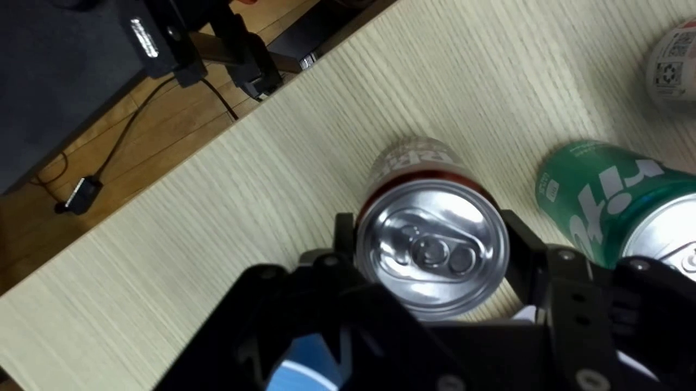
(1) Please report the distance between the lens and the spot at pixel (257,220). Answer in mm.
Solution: 281
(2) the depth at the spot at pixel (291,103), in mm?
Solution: 256
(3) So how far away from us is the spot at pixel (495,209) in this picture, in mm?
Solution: 135
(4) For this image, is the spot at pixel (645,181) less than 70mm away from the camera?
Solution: No.
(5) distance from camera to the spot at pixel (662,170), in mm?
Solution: 173
